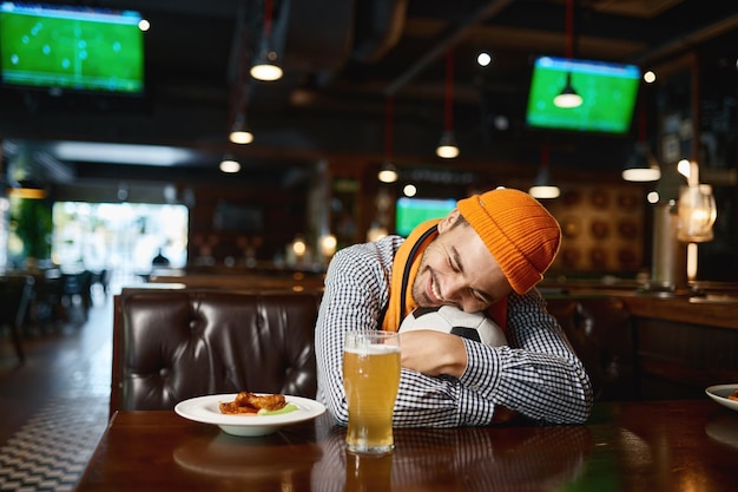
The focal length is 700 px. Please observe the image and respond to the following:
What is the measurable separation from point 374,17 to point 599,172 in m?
6.74

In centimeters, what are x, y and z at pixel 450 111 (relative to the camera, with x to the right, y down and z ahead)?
(115, -189, 988)

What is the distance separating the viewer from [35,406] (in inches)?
202

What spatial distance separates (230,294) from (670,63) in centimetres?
638

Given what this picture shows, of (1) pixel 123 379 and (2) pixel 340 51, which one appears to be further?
(2) pixel 340 51

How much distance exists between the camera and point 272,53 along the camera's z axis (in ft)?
17.3

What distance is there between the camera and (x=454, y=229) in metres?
1.51

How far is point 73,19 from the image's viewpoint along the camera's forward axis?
586 centimetres

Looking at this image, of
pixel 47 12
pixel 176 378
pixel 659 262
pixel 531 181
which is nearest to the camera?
pixel 176 378

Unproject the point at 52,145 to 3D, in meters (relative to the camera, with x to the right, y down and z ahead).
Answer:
(-5.95, -1.88, 13.17)

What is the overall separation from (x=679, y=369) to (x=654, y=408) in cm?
96

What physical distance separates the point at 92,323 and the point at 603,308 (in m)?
10.1

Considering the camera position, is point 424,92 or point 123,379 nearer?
point 123,379

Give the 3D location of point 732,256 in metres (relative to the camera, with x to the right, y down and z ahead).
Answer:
(3.18, 0.09, 6.12)

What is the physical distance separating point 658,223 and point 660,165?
14.3ft

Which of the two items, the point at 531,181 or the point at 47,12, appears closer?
the point at 47,12

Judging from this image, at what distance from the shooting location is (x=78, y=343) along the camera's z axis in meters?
8.66

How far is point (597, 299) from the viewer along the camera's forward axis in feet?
8.69

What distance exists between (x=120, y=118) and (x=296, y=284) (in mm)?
7348

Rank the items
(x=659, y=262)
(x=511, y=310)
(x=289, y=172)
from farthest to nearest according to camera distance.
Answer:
1. (x=289, y=172)
2. (x=659, y=262)
3. (x=511, y=310)

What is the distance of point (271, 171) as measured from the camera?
1742cm

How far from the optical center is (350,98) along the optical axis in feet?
32.8

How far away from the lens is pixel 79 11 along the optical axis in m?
5.82
